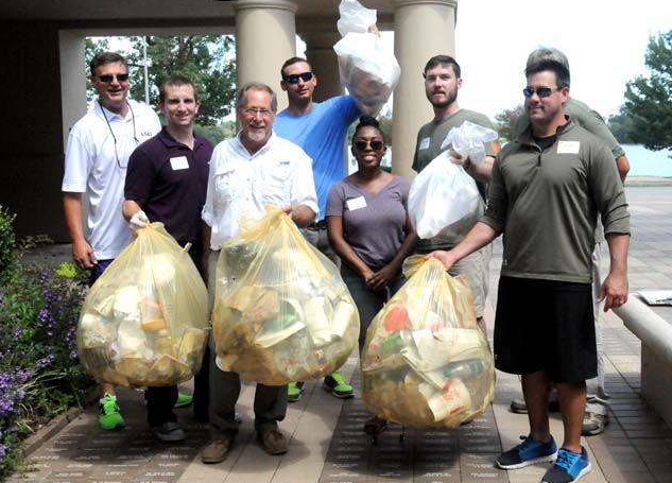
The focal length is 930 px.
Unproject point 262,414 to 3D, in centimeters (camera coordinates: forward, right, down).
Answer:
(467, -37, 87)

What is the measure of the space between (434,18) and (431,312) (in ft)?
13.8

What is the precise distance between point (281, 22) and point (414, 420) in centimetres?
481

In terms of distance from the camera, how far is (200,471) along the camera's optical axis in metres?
4.40

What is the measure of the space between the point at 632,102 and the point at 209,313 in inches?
2459

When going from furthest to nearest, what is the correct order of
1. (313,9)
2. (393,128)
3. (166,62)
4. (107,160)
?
(166,62) → (313,9) → (393,128) → (107,160)

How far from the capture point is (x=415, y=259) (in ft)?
14.3

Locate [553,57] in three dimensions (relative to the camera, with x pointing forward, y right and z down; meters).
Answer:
(4.17, 0.98, -0.83)

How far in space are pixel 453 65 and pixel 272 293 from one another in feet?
5.43

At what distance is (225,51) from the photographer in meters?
36.8

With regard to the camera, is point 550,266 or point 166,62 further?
point 166,62

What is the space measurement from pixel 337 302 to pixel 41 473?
1.63 metres

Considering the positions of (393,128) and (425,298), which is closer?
(425,298)

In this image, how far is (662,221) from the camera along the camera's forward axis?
58.9ft

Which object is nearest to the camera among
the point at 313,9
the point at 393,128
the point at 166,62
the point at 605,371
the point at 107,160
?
the point at 107,160

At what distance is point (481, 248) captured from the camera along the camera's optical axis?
4755 mm

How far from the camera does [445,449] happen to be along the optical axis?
15.3ft

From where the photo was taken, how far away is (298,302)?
405 cm

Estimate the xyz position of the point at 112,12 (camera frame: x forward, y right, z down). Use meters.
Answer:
(13.23, -3.19, -3.26)

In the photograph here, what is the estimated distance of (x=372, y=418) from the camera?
4.81 metres

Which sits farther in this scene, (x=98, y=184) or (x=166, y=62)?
(x=166, y=62)

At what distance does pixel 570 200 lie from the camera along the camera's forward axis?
4.02 meters

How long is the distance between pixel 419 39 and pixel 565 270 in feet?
13.3
